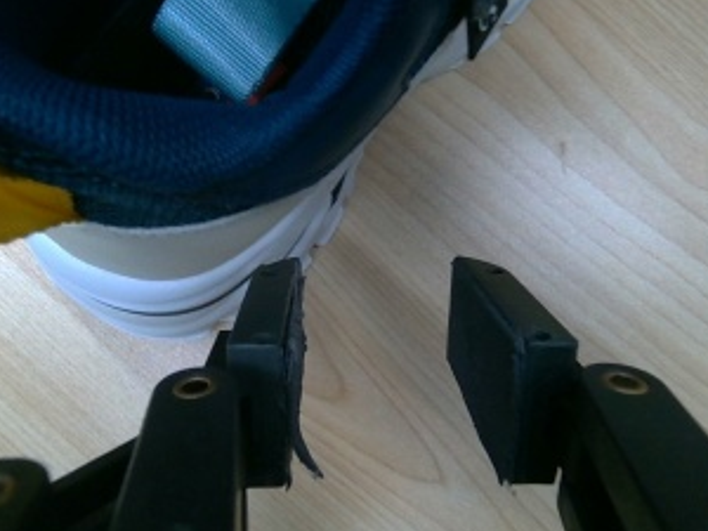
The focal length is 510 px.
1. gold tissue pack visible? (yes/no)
no
2. Tell me how far it is between point (x=605, y=282) and point (x=584, y=484). (in cm)
Best guess: 10.7 cm.
3. please estimate depth for point (x=619, y=173)
(in cm)
I'd say 16.4 cm.
4. Any sneaker in view? (yes/no)
yes
